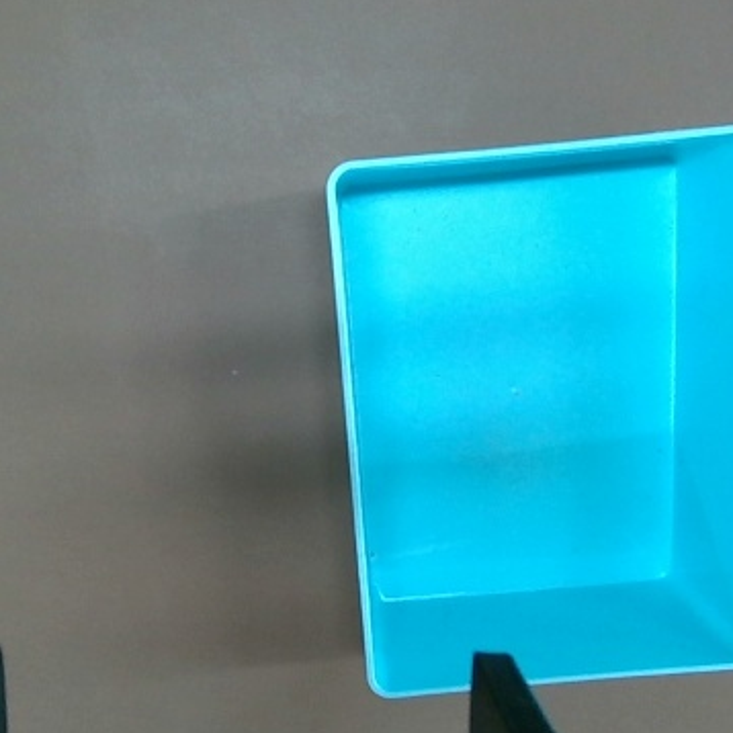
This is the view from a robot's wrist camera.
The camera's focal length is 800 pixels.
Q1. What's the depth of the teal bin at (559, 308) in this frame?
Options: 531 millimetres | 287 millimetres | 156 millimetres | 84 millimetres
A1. 531 millimetres

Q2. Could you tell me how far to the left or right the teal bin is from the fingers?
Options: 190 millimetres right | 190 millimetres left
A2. 190 millimetres right

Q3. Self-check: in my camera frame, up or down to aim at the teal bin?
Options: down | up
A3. up

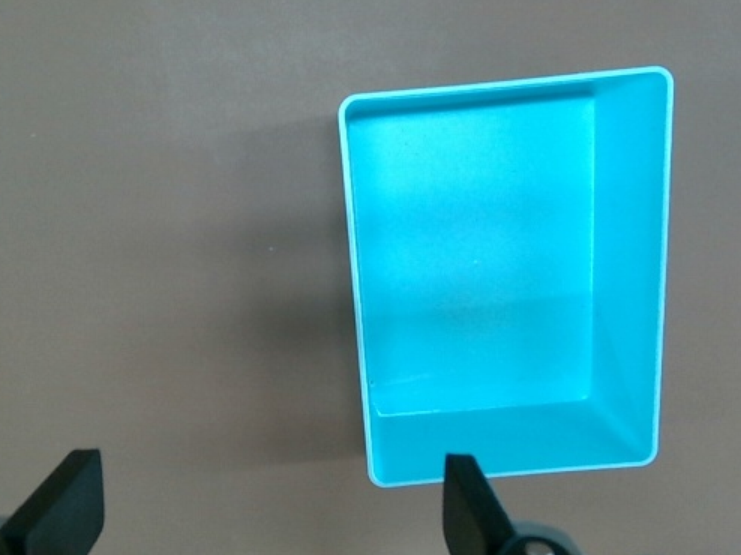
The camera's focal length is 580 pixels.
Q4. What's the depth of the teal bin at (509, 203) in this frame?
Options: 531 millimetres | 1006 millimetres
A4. 531 millimetres

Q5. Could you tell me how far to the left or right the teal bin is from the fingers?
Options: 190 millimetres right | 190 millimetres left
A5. 190 millimetres right

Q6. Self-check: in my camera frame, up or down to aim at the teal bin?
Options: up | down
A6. up

